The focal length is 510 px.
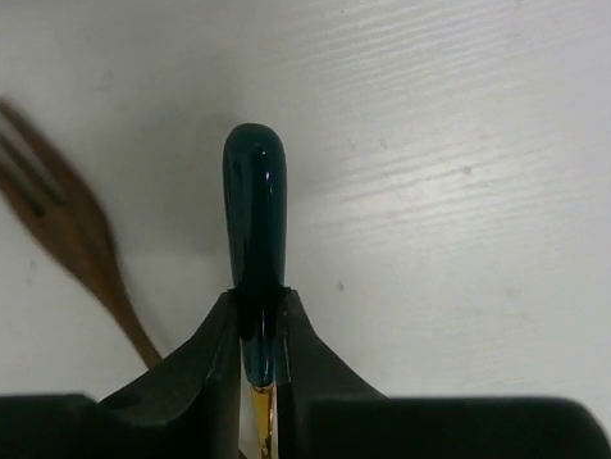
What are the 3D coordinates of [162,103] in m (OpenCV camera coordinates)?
(-0.040, -0.035, 0.140)

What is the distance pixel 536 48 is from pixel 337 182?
66 millimetres

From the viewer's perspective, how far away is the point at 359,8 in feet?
0.435

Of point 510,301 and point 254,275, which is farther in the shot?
point 510,301

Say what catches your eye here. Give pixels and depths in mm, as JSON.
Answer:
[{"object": "copper fork", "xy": [62, 214], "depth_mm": 149}]

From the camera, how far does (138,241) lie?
160 millimetres

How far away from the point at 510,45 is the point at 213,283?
115mm

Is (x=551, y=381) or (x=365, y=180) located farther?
(x=551, y=381)

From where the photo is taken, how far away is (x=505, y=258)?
175 millimetres

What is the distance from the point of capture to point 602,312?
0.189 m

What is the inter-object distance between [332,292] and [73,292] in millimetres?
88

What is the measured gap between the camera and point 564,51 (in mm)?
143

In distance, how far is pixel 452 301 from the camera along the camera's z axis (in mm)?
182

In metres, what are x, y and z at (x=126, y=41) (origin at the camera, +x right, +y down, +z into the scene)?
(-0.047, -0.049, 0.131)

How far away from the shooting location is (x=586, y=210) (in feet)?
0.551

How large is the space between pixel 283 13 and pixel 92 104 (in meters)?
0.058

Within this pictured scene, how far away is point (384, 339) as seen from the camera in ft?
0.617

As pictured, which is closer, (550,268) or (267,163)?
(267,163)
